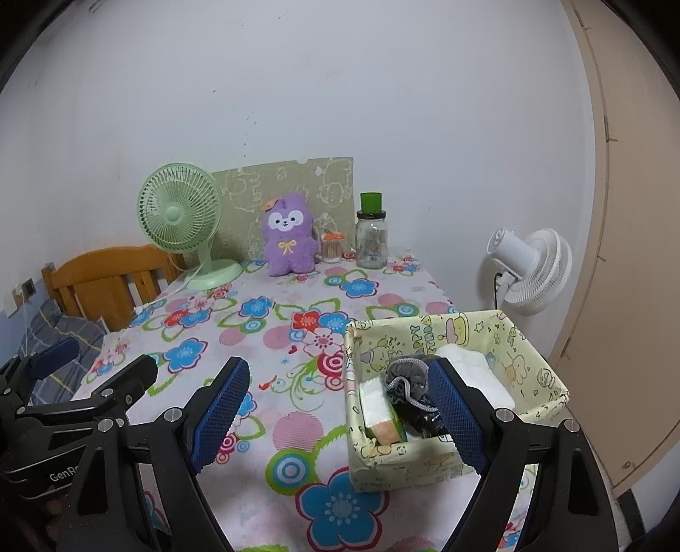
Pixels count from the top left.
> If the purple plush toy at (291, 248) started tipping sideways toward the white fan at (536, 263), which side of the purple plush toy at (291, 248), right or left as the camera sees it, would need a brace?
right
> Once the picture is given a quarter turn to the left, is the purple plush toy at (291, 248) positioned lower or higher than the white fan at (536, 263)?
lower
